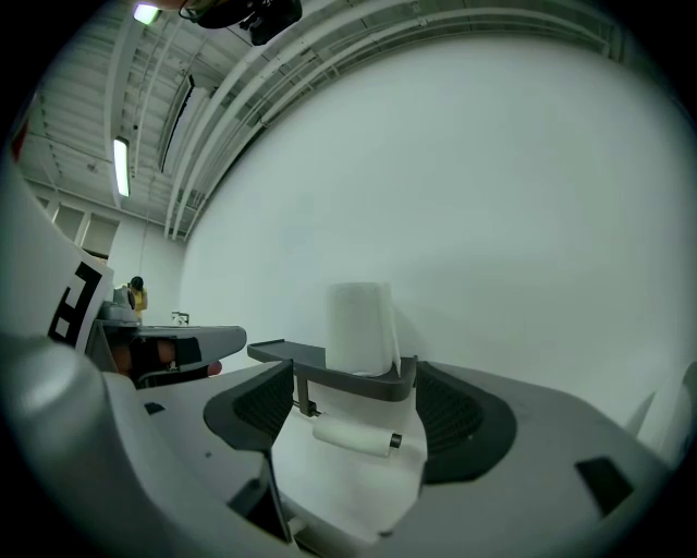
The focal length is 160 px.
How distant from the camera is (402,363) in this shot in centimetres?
18.3

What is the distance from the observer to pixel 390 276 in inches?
9.69

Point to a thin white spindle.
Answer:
[351, 436]

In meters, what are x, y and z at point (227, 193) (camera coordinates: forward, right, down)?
(1.054, -0.991, -0.688)

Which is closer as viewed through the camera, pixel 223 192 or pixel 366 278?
pixel 366 278

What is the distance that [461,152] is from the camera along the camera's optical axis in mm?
214

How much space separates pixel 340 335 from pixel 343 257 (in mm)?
165

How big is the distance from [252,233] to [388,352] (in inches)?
24.66

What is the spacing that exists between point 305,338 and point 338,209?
10.90 inches

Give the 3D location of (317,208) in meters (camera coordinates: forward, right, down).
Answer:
(0.375, -0.079, -0.169)

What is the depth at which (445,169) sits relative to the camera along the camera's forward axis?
0.225 m

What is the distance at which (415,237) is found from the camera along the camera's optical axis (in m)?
0.236

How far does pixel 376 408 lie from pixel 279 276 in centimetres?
35.8

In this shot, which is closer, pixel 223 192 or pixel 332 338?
pixel 332 338

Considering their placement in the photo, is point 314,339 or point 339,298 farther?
point 314,339

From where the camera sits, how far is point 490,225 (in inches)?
7.07

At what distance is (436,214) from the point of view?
22.4cm

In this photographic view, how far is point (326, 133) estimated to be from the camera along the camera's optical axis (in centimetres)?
46.0
